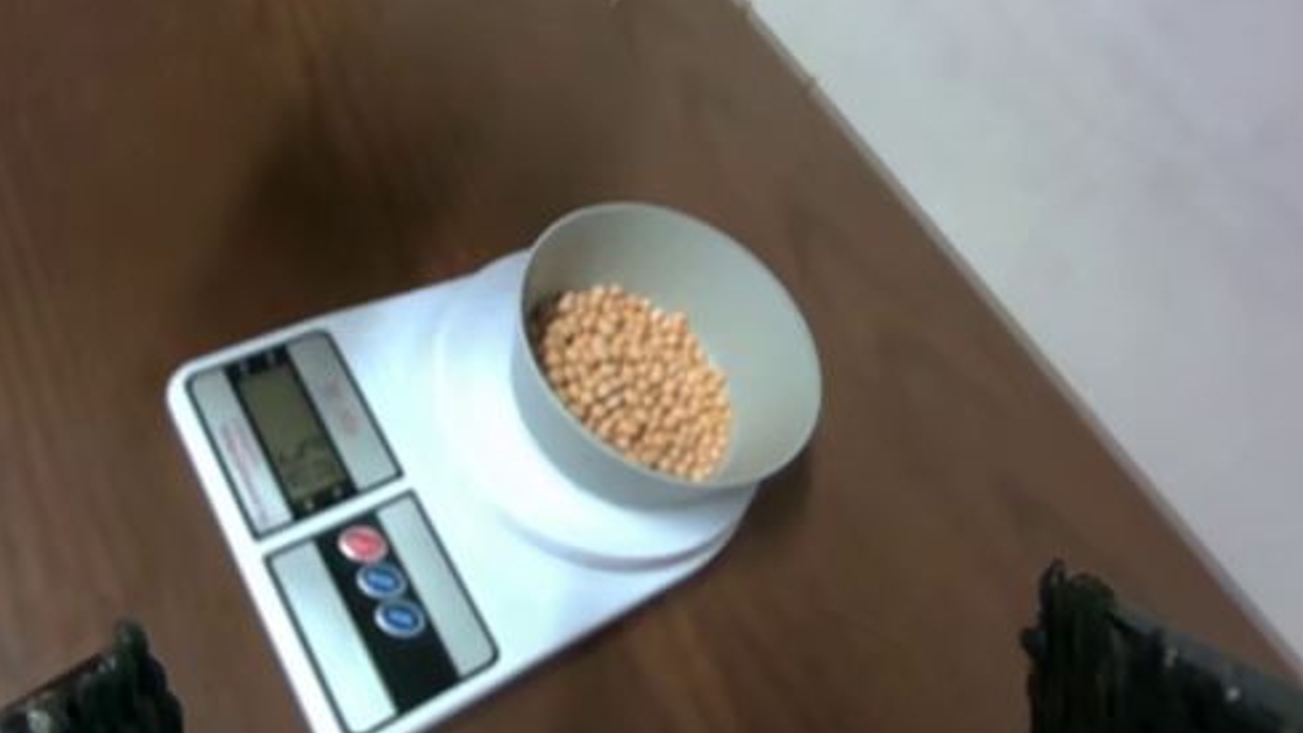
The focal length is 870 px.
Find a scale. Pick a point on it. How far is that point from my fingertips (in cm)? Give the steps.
Where the fingertips would meet: at (570, 699), depth ≈ 9.5 cm
Scale: at (435, 561), depth ≈ 30.1 cm
Forward = object depth - fingertip depth = 30.1 - 9.5 = 20.6 cm
Right of the fingertips ≈ -4.7 cm
Down from the fingertips ≈ 2.7 cm
Straight-line distance = √(forward² + right² + down²) = √(20.6² + (-4.7)² + 2.7²) = 21.3 cm
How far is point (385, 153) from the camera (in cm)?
42.0
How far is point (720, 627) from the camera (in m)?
0.351
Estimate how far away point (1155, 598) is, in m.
0.459
